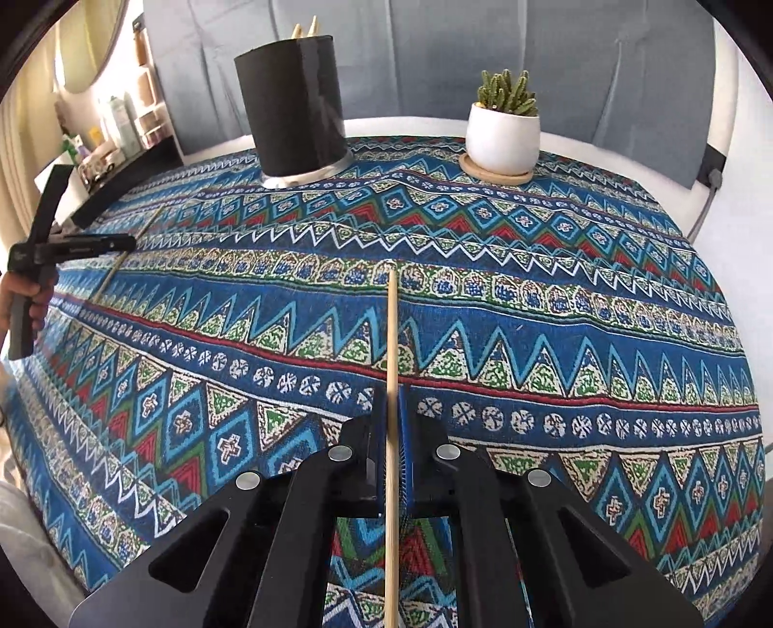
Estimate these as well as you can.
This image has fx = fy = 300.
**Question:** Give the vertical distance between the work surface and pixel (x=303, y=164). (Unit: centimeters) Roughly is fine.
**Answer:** Its height is 2 centimeters.

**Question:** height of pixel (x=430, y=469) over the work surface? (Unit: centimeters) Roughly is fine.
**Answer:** It's 4 centimeters up.

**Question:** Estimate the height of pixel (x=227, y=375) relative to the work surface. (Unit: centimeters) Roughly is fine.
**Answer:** Its height is 0 centimeters.

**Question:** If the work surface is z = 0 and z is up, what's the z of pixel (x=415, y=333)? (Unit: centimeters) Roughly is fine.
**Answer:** It's 0 centimeters up.

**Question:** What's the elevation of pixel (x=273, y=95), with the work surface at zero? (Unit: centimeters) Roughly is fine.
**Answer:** It's 10 centimeters up.

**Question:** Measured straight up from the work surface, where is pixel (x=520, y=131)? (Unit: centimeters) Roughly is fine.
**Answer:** Its height is 6 centimeters.

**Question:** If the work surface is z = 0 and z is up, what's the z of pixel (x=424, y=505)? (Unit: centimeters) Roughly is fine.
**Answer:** It's 5 centimeters up.

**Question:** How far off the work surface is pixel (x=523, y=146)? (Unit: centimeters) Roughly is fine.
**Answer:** It's 4 centimeters up.

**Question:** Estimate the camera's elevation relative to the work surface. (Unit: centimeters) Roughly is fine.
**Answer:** It's 13 centimeters up.

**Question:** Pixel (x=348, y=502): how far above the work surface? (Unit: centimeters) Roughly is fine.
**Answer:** Its height is 5 centimeters.

